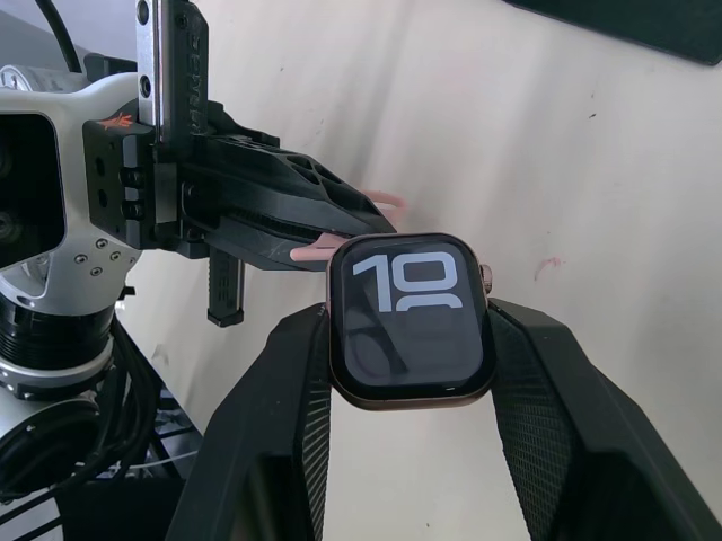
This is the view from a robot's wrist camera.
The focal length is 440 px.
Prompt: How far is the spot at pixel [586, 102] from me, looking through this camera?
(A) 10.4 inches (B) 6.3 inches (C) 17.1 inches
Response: B

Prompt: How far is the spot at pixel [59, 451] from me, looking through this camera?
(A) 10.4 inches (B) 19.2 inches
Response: A

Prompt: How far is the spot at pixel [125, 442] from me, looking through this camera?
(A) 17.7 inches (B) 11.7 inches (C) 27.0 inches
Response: B

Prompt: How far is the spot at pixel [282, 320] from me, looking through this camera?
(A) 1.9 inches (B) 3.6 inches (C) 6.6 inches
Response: B

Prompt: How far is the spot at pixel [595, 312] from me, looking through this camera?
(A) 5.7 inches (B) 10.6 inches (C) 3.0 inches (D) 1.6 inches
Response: A

